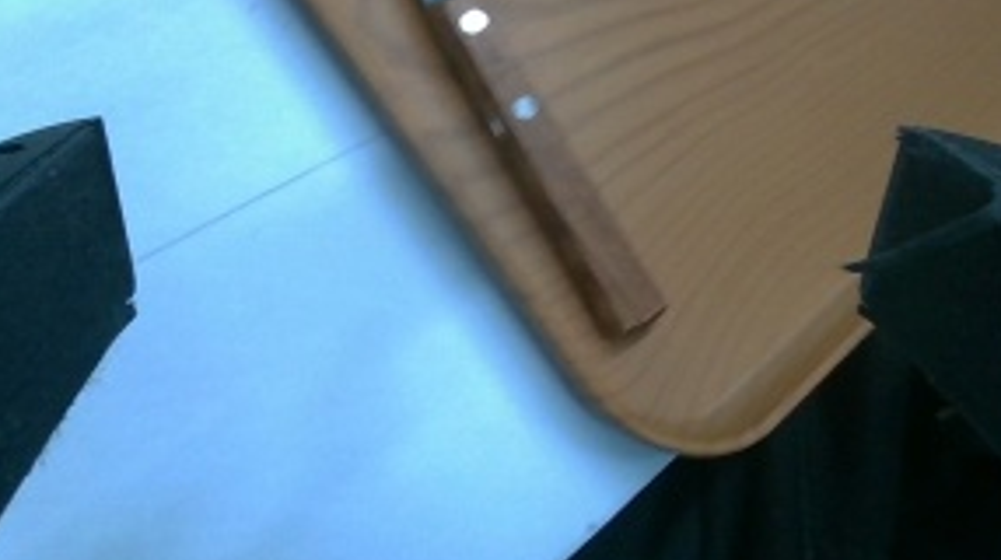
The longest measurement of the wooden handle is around 10 cm.
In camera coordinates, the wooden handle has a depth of 19 cm.
